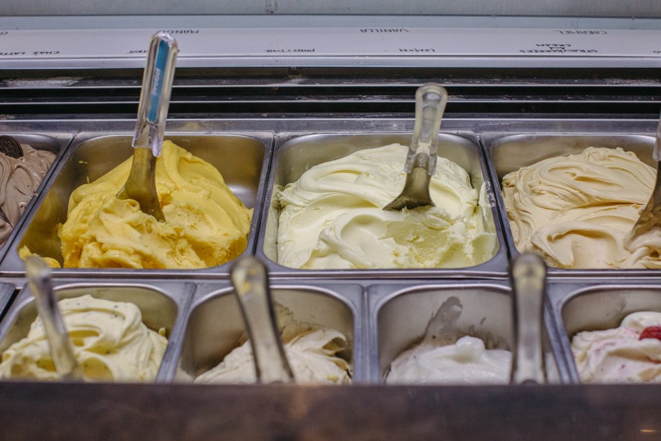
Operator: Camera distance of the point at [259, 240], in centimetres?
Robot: It's about 57.0 centimetres away.
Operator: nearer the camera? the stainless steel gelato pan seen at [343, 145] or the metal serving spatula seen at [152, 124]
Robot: The metal serving spatula is the nearer one.
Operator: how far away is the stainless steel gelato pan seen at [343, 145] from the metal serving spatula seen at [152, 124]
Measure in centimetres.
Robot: 16.7 centimetres
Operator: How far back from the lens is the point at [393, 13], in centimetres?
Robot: About 69.5 centimetres.
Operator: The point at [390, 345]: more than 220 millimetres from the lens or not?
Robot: Yes.
